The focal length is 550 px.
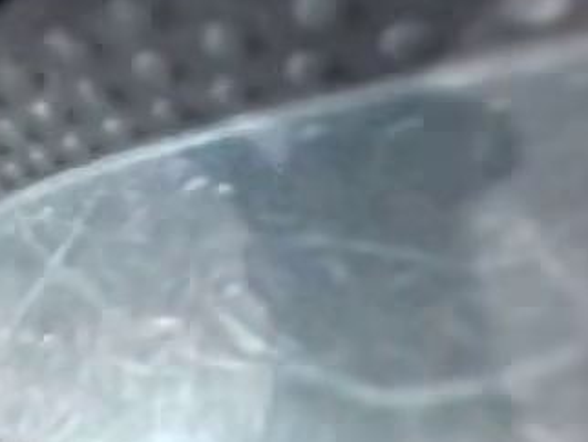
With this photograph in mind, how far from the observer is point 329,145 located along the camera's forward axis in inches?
2.52

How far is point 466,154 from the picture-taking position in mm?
63

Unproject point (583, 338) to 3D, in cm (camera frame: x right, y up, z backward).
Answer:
(3.4, -1.4, -6.6)

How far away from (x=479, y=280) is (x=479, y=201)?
0.034 feet

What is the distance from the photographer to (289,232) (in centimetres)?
7.1

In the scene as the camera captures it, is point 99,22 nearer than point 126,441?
Yes

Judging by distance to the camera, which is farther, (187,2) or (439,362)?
(439,362)

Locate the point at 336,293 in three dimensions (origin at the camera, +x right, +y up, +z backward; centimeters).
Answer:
(0.6, -0.9, -7.3)

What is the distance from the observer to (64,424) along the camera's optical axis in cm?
8.7

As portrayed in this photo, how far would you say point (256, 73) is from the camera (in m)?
0.056

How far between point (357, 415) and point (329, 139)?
37mm

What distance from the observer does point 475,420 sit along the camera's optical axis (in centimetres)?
7.2

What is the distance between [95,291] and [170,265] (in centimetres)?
1.3

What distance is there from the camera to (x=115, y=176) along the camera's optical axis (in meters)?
0.071

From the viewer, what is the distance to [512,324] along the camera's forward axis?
6.9cm

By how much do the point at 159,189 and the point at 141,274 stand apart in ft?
0.046
